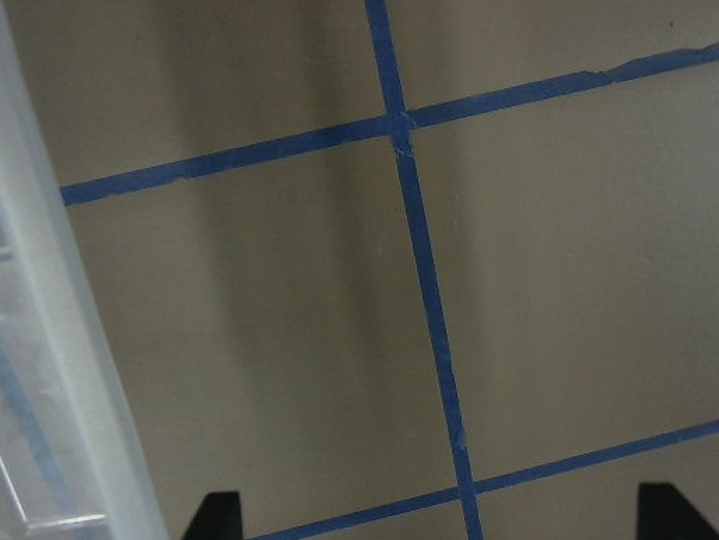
I'm trying to figure out if pixel (164, 129) or pixel (193, 399) is closer to the camera. Which? Answer in JSON.
Answer: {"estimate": "pixel (164, 129)"}
I'd like the distance from the camera to pixel (705, 509). Report lengths in cm. Answer in JSON.
Answer: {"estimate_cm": 44}
Give me the depth of pixel (537, 80). Report lengths in cm. Answer in JSON.
Answer: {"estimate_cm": 33}
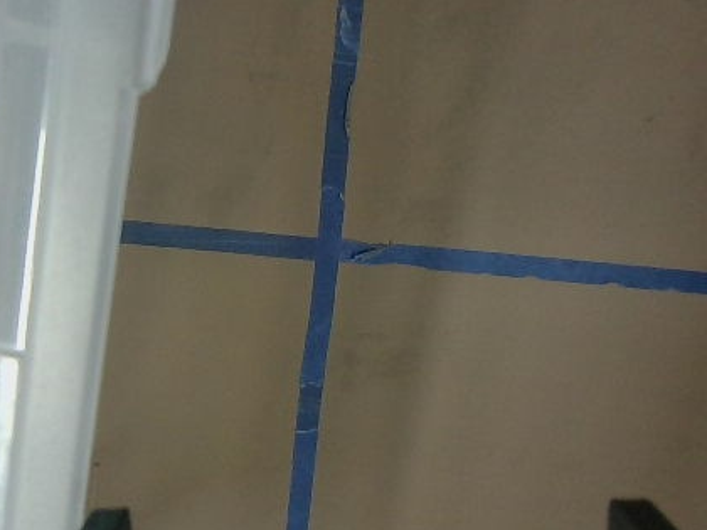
I'm trying to figure out if pixel (359, 470) or pixel (465, 56) is closer to the camera. Which? Answer in JSON.
Answer: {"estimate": "pixel (465, 56)"}
I'd like the distance from the camera to pixel (404, 445). Report lengths in cm. Answer in JSON.
Answer: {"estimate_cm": 36}
Give me the depth of pixel (409, 482). Report lengths in cm. Answer in JSON.
Answer: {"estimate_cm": 36}
